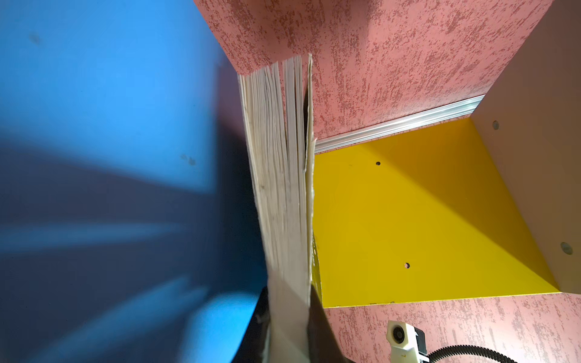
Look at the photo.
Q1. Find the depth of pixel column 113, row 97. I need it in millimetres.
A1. 61 mm

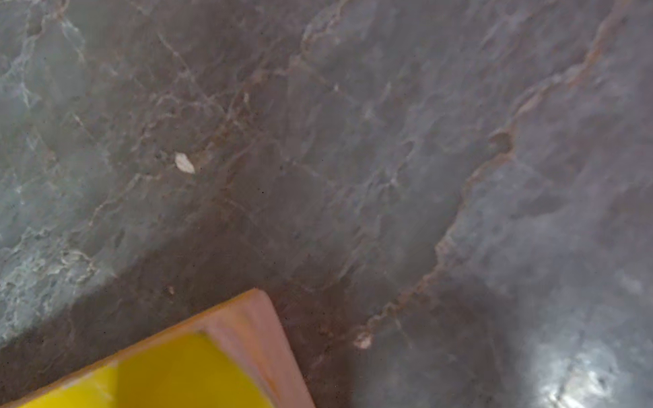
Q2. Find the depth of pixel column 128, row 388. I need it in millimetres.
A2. 94 mm

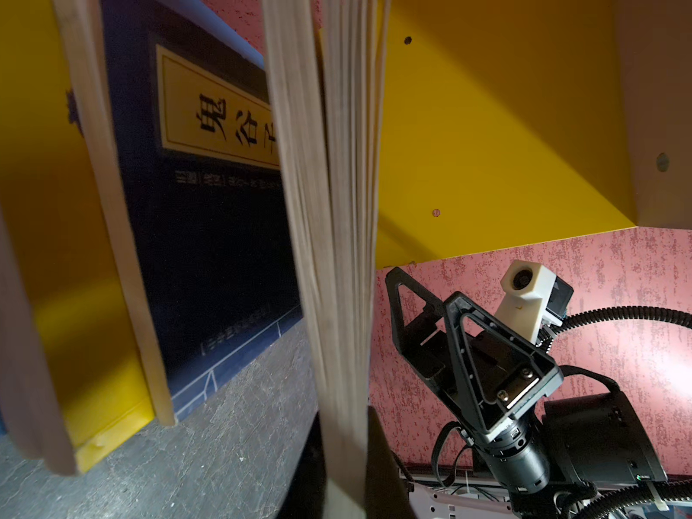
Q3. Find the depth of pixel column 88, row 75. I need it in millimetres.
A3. 83 mm

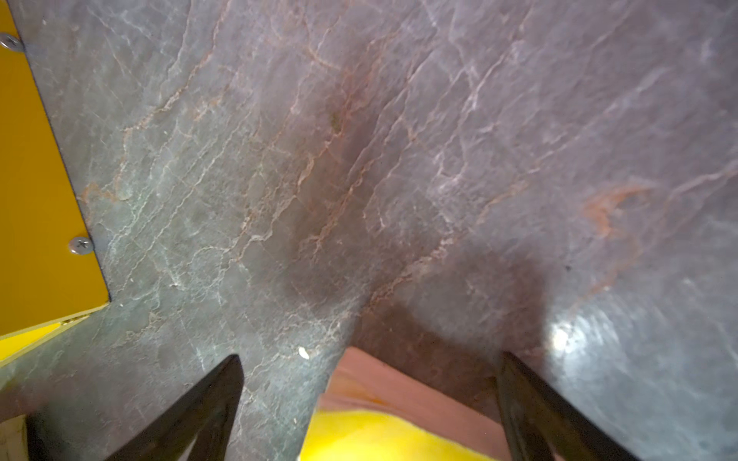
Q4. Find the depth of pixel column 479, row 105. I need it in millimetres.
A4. 92 mm

